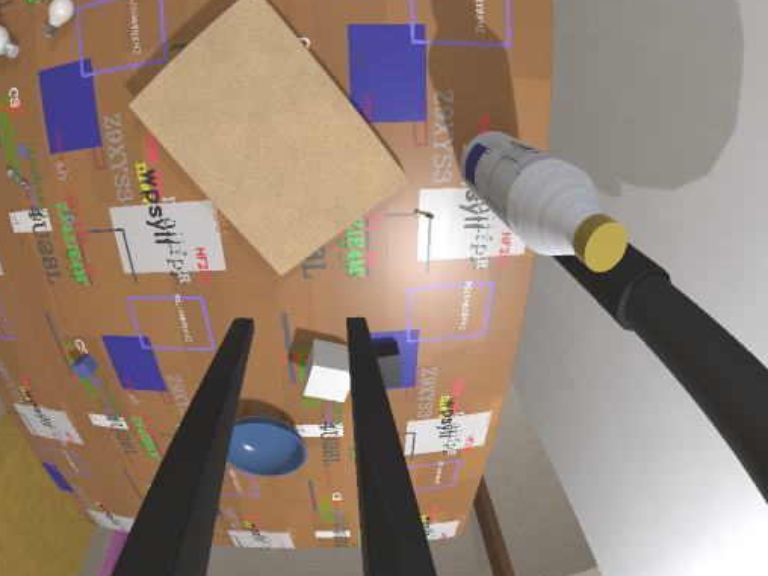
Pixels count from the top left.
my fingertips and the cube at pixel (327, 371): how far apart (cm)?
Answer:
29.4
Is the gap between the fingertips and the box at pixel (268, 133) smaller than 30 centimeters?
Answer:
Yes.
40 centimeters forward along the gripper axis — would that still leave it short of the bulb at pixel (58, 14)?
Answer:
No.
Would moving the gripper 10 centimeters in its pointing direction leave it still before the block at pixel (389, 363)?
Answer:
Yes.
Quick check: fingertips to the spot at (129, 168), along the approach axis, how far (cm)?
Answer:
25.5
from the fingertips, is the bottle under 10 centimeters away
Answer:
No.
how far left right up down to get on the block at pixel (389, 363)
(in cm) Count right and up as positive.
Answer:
[+6.9, -20.6]
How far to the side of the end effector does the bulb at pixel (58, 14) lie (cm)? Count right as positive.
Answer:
-23.1
